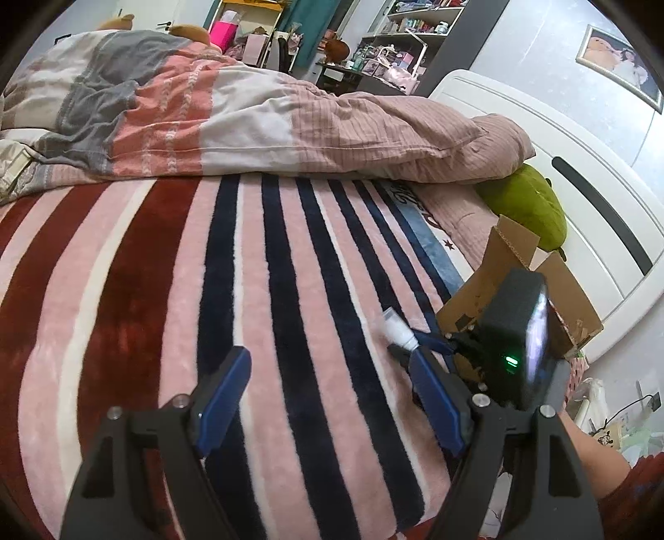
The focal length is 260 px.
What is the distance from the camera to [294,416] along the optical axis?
0.607 ft

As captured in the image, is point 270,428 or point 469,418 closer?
point 469,418

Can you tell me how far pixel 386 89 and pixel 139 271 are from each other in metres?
1.495

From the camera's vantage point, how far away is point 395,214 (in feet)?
1.698

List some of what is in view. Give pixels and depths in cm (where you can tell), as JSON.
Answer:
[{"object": "white headboard", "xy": [581, 199]}, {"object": "blanket", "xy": [248, 290], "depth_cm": 25.0}, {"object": "green cushion", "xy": [527, 204], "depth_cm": 54.3}, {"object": "cardboard box", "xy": [518, 258], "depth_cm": 19.5}, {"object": "crumpled quilt", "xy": [248, 111], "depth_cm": 33.8}]

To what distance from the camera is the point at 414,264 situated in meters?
0.416

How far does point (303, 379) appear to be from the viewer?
0.211 metres

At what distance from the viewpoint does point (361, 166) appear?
0.455m

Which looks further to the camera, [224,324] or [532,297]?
[224,324]

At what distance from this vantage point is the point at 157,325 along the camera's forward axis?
0.599ft

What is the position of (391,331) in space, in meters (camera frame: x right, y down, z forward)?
(0.068, 0.056, 0.276)

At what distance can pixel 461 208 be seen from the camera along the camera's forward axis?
55.5cm

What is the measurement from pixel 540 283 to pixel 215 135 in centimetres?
44.4

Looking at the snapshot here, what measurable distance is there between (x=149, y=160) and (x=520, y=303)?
1.552ft

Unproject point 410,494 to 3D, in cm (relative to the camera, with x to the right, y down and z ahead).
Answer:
(7.1, 19.0, 15.9)

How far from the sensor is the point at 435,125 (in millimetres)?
439

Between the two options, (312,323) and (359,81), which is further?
(359,81)
